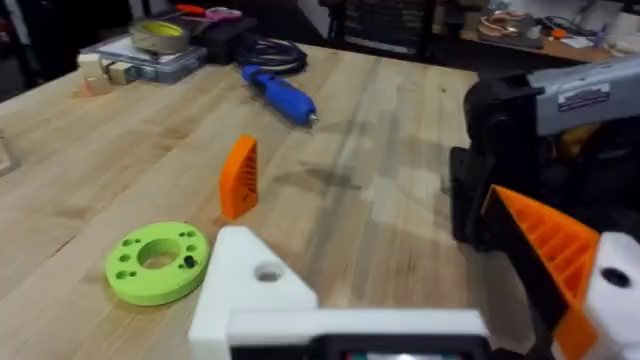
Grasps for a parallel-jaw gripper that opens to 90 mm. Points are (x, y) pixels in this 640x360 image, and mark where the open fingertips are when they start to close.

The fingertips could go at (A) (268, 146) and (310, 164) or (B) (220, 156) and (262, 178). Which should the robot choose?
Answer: B

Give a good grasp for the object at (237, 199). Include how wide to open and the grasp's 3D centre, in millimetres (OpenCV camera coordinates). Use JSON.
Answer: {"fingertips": [[217, 158], [263, 177]], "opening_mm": 61, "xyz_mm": [-82, -17, 387]}

